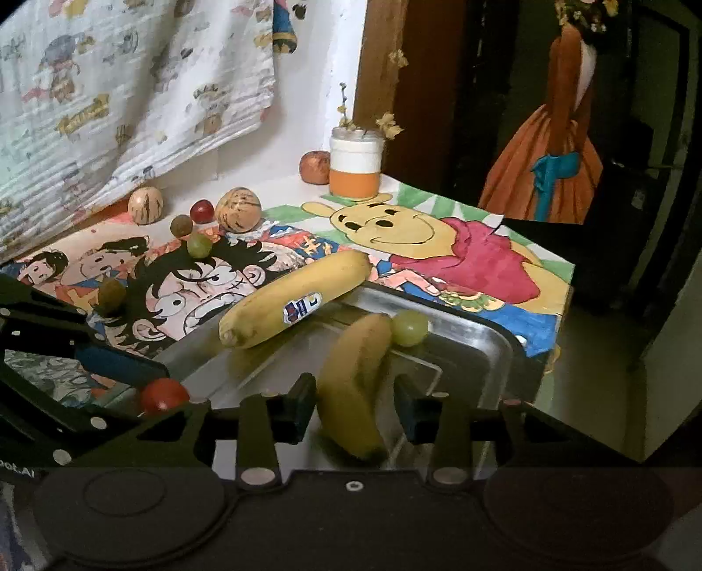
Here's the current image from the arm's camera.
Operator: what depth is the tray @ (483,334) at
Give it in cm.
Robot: 22.4cm
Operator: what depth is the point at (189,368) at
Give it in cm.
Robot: 19.1cm
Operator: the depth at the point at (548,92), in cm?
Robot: 61.2cm
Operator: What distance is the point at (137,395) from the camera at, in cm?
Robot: 16.2cm
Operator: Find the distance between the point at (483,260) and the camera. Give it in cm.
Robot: 36.6cm
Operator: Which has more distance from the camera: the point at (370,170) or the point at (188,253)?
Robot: The point at (370,170)
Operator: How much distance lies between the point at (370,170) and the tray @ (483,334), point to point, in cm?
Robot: 33.0cm
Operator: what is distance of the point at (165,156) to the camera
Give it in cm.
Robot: 34.7cm
